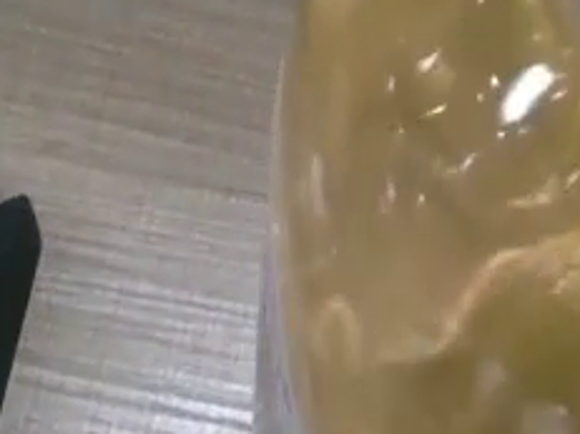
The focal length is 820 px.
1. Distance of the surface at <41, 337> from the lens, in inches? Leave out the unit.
7.4
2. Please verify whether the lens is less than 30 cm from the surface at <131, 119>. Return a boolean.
true
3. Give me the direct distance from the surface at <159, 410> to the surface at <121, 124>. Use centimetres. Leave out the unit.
7.9
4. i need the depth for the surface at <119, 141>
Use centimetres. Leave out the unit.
21.8
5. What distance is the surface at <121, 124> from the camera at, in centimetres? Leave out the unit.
22.1
